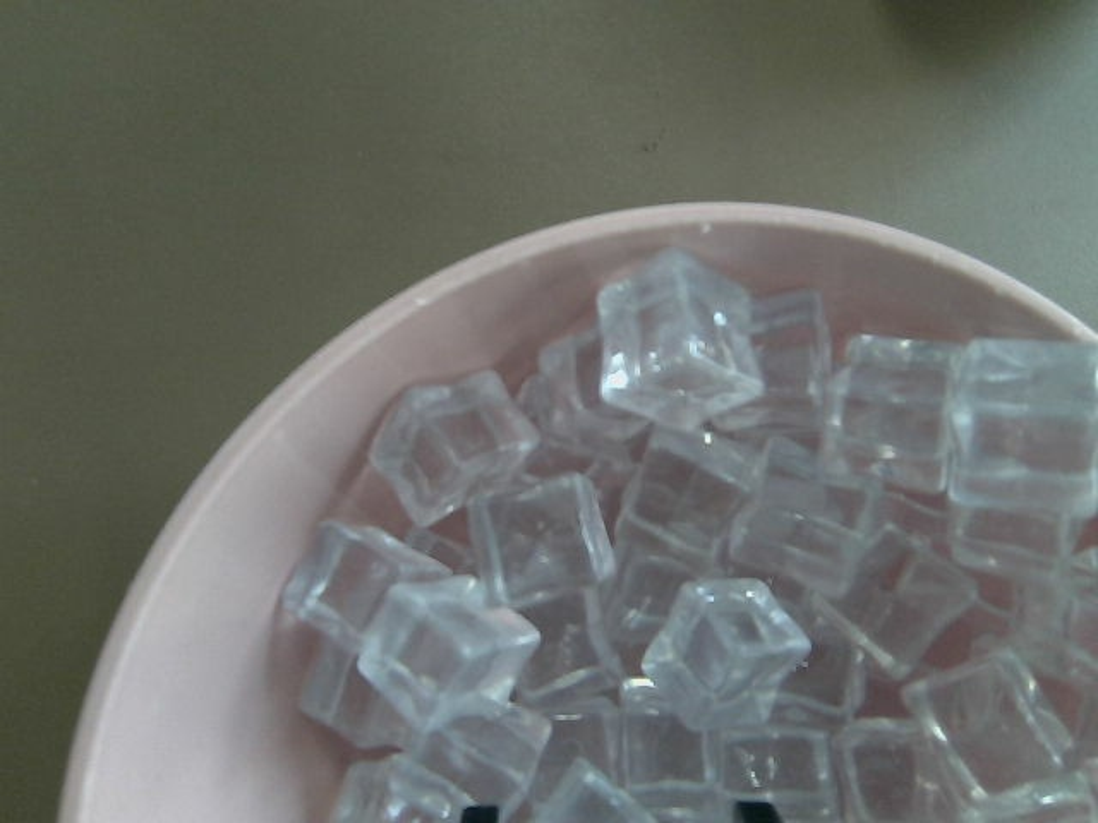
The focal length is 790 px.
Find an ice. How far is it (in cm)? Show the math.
Location: (685, 343)
Opposite edges: (678, 250), (683, 430)
Span in pixels = √((683 - 678)² + (430 - 250)²) = 180 px
Actual span ≈ 3.3 cm
Depth = focal length × actual span / span in pixels = 790 × 3.3 / 180 = 14.5 cm
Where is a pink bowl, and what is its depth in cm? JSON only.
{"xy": [225, 566], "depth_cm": 13.1}
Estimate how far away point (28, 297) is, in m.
0.214
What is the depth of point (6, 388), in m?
0.210
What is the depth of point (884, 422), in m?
0.151
